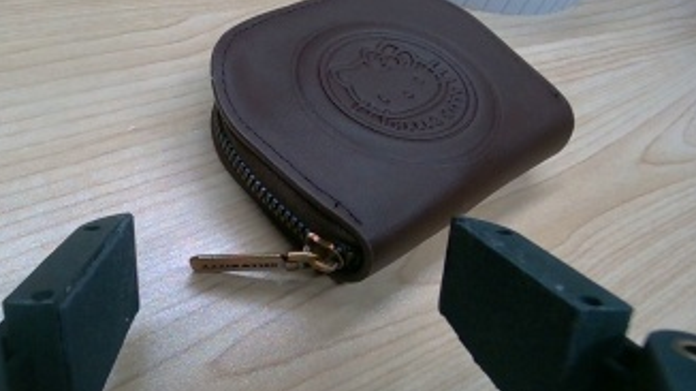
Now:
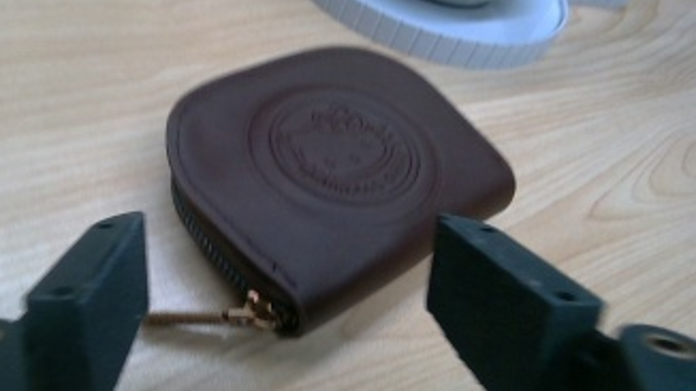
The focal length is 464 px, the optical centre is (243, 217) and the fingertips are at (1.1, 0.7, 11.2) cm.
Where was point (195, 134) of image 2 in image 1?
[240, 71]
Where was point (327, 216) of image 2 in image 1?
[387, 153]
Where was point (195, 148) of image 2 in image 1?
[241, 85]
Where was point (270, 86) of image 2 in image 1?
[314, 24]
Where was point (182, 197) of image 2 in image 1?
[232, 136]
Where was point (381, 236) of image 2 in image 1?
[444, 171]
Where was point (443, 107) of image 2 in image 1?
[496, 45]
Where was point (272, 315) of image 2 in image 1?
[333, 256]
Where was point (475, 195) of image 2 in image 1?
[535, 132]
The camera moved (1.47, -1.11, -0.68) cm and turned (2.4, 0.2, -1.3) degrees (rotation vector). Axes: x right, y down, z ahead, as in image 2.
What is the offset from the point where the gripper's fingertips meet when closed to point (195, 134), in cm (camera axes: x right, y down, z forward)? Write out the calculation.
Same point in image 1: (240, 71)
Lens distortion: small
With the camera's turn undone = (240, 71) rotated by (-2.4, -0.2, 1.3) degrees = (241, 92)
Shift in x = 241 − 195 = 46 px
Pixels from centre = 241 − 243 = -2 px
Depth = (focal length × move right − pixels from centre × move ahead) ÷ shift = (464 × 1.47 − (-2) × (-0.68)) ÷ 46 = (682.08 − 1.36) ÷ 46 = 680.72 ÷ 46 = 14.8 cm
Right of the camera = (x − centre x) × depth ÷ focal length = (195 − 243) × 14.8 ÷ 464 = -1.5 cm
Down from the camera = (y − centre y) × depth ÷ focal length = (134 − 217) × 14.8 ÷ 464 = -2.6 cm
From the fingertips = (right, down, depth) − fingertips = (-1.5, -2.6, 14.8) − (1.1, 0.7, 11.2) = (-2.6, -3.3, 3.6) cm
Would the fingertips close on that exact spot? no
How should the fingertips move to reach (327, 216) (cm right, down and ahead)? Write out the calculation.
Same point in image 1: (387, 153)
Lens distortion: small
With the camera's turn undone = (387, 153) rotated by (-2.4, -0.2, 1.3) degrees = (386, 176)
Shift in x = 386 − 327 = 59 px
Pixels from centre = 386 − 243 = 143 px
Depth = (focal length × move right − pixels from centre × move ahead) ÷ shift = (464 × 1.47 − 143 × (-0.68)) ÷ 59 = (682.08 − (-97.24)) ÷ 59 = 779.32 ÷ 59 = 13.2 cm
Right of the camera = (x − centre x) × depth ÷ focal length = (327 − 243) × 13.2 ÷ 464 = 2.4 cm
Down from the camera = (y − centre y) × depth ÷ focal length = (216 − 217) × 13.2 ÷ 464 = 0.0 cm
From the fingertips = (right, down, depth) − fingertips = (2.4, 0.0, 13.2) − (1.1, 0.7, 11.2) = (1.3, -0.7, 2.0) cm
Would the fingertips close on that exact spot? no
